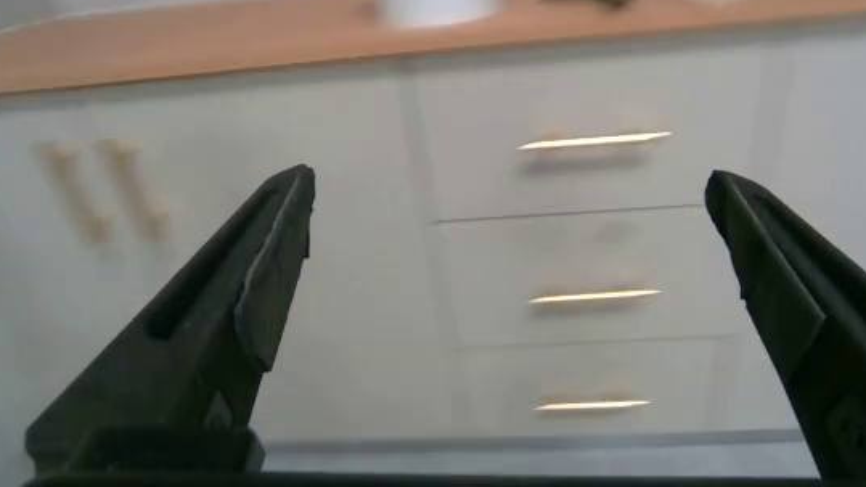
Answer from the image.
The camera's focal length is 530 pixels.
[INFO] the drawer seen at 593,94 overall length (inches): 14.7
